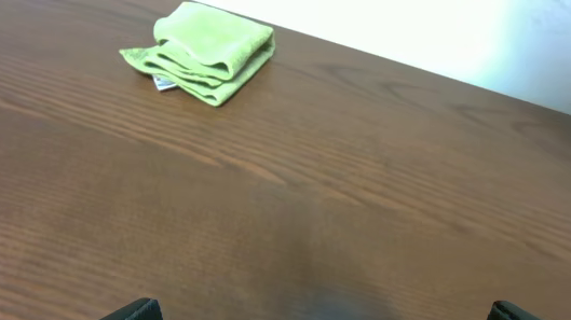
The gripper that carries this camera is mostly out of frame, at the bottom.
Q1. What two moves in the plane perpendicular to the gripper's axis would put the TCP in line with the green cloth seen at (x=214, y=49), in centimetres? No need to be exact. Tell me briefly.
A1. It's 12 cm left and 5 cm up.

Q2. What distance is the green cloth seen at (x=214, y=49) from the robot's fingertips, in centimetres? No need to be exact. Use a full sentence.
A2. From the fingertips, the distance to the green cloth seen at (x=214, y=49) comes to 37 cm.

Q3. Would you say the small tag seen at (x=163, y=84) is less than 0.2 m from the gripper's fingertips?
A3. No

